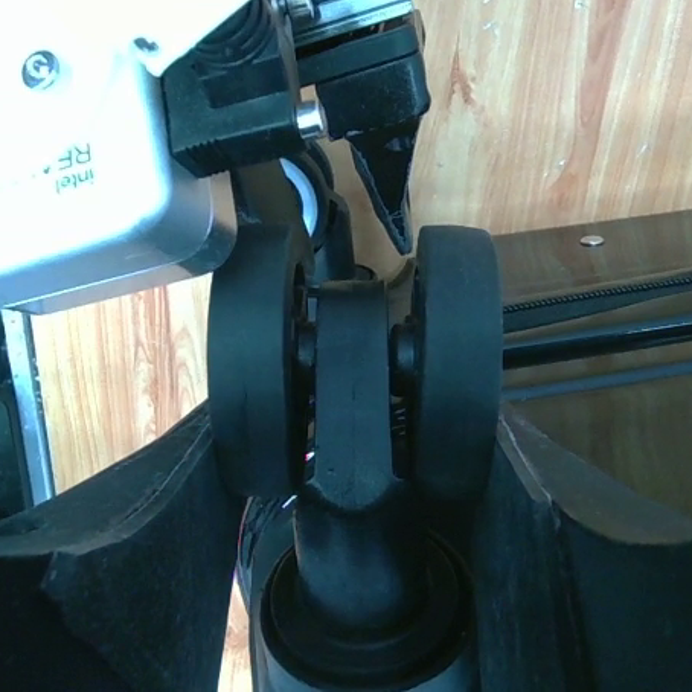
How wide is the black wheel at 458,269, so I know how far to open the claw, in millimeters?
15 mm.
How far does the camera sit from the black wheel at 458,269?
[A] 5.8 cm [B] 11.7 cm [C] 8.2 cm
B
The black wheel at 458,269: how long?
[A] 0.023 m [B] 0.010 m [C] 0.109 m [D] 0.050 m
D
